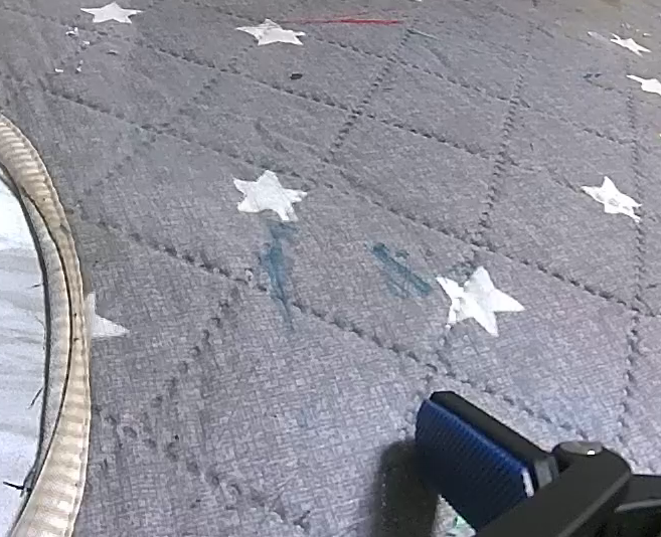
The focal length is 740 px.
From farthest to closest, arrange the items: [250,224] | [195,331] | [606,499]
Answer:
1. [250,224]
2. [195,331]
3. [606,499]

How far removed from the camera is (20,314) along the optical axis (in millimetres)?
165

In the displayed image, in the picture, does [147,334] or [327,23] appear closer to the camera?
[147,334]

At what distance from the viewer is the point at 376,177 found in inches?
8.99

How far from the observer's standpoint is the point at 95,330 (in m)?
0.161

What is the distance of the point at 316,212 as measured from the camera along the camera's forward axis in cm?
20.9

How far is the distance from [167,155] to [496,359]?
11.2 cm

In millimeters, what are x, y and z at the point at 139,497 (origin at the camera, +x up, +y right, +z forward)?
(-43, -34, 133)

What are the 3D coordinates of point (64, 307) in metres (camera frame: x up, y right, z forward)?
(-0.009, -0.061, 0.166)

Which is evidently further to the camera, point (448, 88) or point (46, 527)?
point (448, 88)

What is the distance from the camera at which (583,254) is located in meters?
0.218

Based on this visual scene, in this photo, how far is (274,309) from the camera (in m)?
0.178

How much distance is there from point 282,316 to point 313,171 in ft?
0.206

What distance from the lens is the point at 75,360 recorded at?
0.154 m

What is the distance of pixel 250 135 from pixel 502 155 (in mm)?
88

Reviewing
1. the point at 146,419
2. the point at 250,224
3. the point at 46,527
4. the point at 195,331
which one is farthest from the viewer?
the point at 250,224

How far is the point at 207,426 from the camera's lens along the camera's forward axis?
0.148 m

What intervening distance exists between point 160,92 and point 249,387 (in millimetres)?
130

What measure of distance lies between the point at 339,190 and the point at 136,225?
61 millimetres

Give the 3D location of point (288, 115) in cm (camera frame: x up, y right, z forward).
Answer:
(5.1, -1.4, 24.7)

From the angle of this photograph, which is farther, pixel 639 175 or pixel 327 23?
pixel 327 23

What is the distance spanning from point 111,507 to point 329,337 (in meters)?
0.065

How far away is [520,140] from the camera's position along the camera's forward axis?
10.37 inches
